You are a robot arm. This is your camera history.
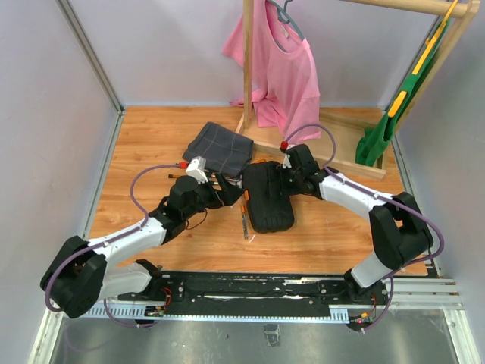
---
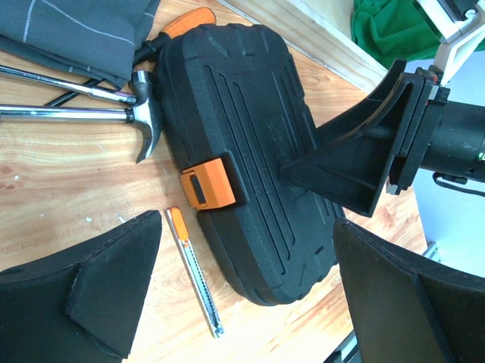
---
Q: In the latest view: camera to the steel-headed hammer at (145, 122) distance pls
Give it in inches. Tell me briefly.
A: 9.2 inches from the camera.
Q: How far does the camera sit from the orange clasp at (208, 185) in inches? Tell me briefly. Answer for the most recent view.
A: Roughly 8.7 inches.
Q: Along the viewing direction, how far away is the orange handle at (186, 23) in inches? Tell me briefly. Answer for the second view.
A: Close to 10.5 inches.
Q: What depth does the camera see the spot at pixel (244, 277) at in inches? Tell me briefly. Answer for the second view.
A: About 9.8 inches.
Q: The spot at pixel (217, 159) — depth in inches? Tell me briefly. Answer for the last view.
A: It's about 8.7 inches away.
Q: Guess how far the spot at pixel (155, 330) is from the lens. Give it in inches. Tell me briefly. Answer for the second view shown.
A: Maybe 9.0 inches.
